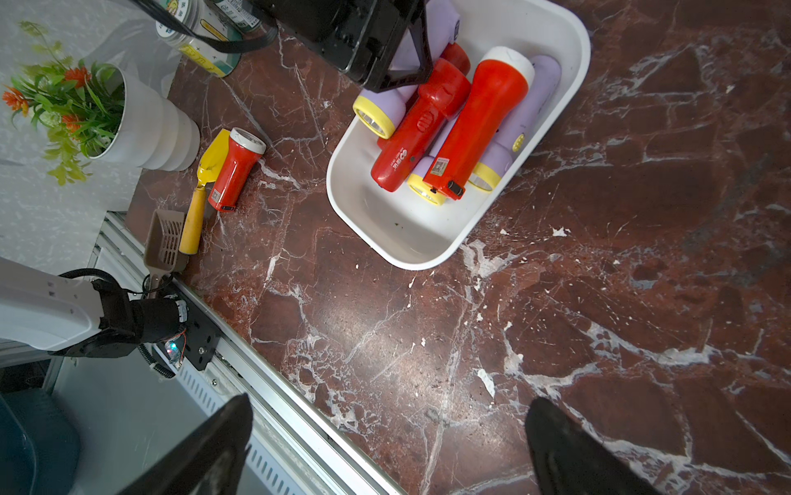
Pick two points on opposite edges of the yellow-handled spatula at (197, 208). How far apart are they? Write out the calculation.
True size ≈ 19.9 cm
Edge pixels: (184, 253), (222, 129)
Size in pixels = sqrt((222 - 184)^2 + (253 - 129)^2) = 130 px
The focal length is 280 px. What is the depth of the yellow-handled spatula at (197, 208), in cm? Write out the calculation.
Distance from the camera = focal length * true size / size in pixels = 280 * 19.9 / 130 = 42.9 cm
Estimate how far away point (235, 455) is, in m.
0.085
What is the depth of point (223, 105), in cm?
47.5
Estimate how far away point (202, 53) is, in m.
0.430
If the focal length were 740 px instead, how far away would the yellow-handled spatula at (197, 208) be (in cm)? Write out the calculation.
Distance from the camera = focal length * true size / size in pixels = 740 * 19.9 / 130 = 113.3 cm
